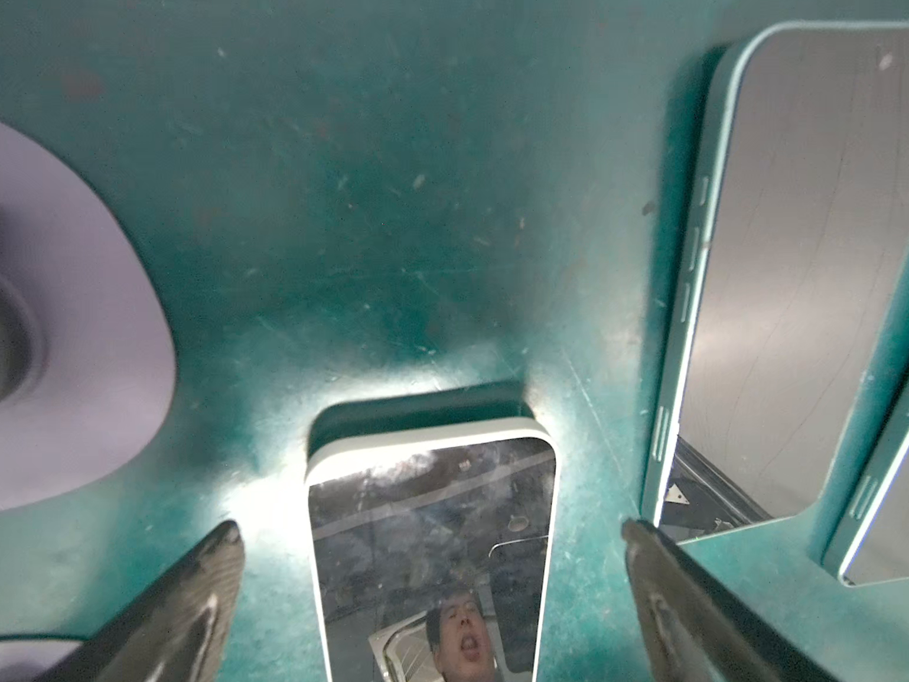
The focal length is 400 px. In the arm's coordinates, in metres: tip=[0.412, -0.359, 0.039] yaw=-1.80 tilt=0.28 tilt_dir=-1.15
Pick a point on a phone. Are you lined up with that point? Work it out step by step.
Phone: at (431, 564)
Where the gripper would land: (419, 496)
Error right in the image ≈ 0.004 m
Error up in the image ≈ -0.025 m
Image right, in the arm's axes = (cos(yaw), sin(yaw)) = (cos(-1.80), sin(-1.80)) = (-0.227, -0.974)
Image up, in the arm's axes = (-sin(yaw), cos(yaw)) = (0.974, -0.227)
Move = error right × image right + error up × image up = 0.004 × (-0.227, -0.974) + (-0.025) × (0.974, -0.227) = (-0.025, 0.002) m
Goal = tip + move = (0.412, -0.359) + (-0.025, 0.002) = (0.387, -0.357) m
Length of the move = √((-0.025)² + 0.002²) = 0.025 m
Lined up (within 0.02 m)? 0.025 ≥ 0.02, so no
